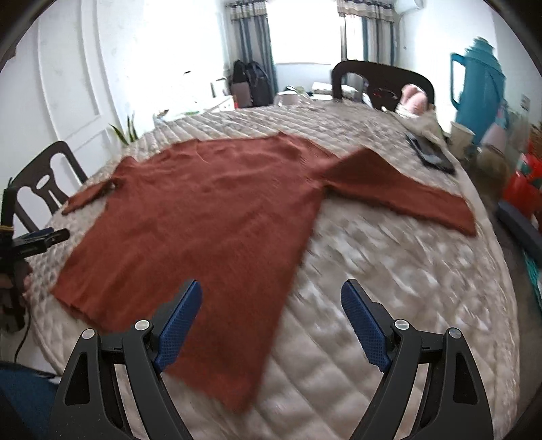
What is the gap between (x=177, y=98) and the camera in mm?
2067

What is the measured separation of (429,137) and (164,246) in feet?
1.74

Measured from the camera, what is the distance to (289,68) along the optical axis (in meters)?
3.33

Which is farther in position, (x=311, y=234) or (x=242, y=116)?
(x=242, y=116)

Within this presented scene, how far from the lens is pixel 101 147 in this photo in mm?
1219

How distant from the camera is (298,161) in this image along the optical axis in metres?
0.28

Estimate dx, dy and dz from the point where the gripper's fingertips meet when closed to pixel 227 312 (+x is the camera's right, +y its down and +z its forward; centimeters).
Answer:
(-3.2, 2.6, 1.4)

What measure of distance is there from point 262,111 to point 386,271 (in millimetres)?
566

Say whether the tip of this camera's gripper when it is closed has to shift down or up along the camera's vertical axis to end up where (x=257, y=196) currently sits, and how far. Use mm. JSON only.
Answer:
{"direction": "up", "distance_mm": 71}

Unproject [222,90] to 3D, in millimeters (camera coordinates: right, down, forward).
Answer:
(-846, -2471, 3122)

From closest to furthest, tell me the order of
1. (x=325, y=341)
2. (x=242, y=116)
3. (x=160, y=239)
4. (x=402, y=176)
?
(x=325, y=341) → (x=160, y=239) → (x=402, y=176) → (x=242, y=116)

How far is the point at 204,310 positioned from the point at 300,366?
0.268 ft

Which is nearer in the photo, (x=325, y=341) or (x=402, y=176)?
(x=325, y=341)

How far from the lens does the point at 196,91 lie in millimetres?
2426

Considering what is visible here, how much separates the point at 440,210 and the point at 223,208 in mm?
265

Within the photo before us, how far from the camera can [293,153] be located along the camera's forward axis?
0.993 ft

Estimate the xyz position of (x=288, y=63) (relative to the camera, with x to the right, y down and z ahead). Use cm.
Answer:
(38.2, -331.7, 325.8)

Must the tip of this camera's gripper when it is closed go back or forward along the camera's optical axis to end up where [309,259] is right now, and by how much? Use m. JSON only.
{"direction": "forward", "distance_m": 0.053}

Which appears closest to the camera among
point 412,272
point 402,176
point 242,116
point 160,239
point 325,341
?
point 325,341

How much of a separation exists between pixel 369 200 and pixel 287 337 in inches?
6.91

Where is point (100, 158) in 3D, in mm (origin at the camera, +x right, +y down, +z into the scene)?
(-1396, -563, 1237)

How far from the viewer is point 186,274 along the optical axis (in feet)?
0.56

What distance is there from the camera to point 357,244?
18.7 centimetres

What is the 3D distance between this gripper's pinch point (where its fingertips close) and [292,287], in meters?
0.04

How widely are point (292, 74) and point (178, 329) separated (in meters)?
4.63

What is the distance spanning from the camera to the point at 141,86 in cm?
146.1

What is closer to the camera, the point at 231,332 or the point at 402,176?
the point at 231,332
